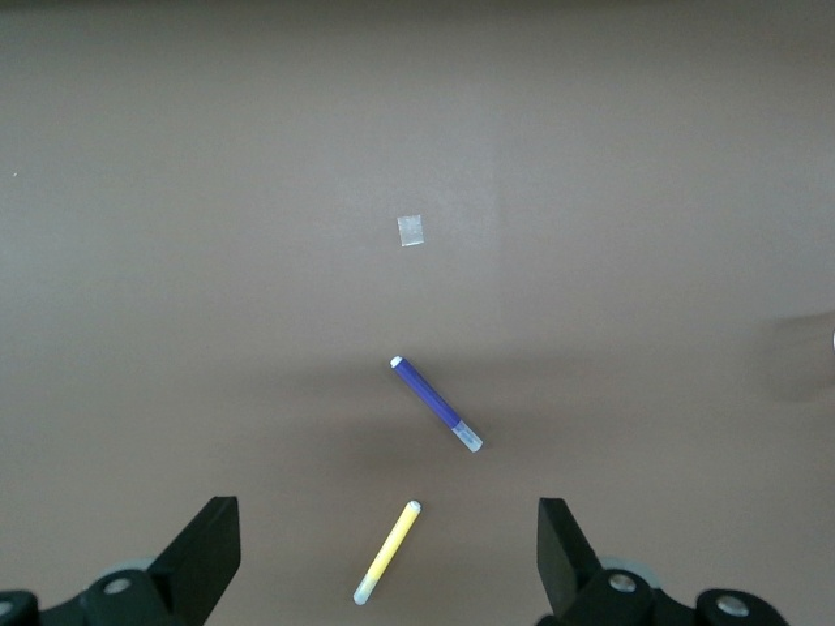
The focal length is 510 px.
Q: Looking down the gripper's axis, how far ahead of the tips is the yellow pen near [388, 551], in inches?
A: 14.5
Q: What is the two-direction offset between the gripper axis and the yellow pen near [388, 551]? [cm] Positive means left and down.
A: 2.7, 22.5
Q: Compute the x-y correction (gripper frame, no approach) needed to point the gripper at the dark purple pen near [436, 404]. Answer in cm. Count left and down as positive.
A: -2.5, 6.2
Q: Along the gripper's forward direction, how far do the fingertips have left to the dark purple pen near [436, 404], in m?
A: 0.368
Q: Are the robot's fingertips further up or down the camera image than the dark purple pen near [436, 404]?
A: down
